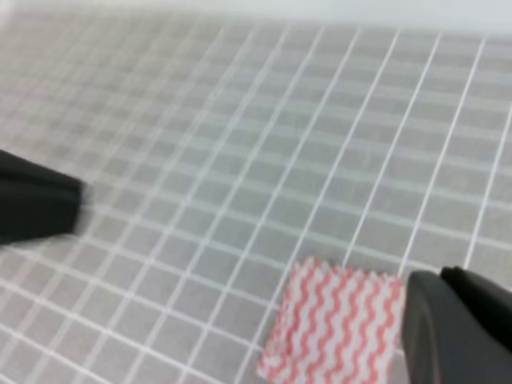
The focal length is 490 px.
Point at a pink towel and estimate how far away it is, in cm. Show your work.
Position in the image: (334, 332)
Edges: (277, 316), (394, 344)
Apparent size = sqrt((394 - 277)**2 + (344 - 316)**2) = 120 px
True size ~ 10.1 cm
Distance from the camera = focal length * true size / apparent size = 490 * 10.1 / 120 = 41.2 cm
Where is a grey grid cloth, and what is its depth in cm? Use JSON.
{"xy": [241, 148], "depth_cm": 59.6}
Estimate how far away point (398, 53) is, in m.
0.618
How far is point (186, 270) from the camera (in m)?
0.499
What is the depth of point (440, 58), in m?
0.591
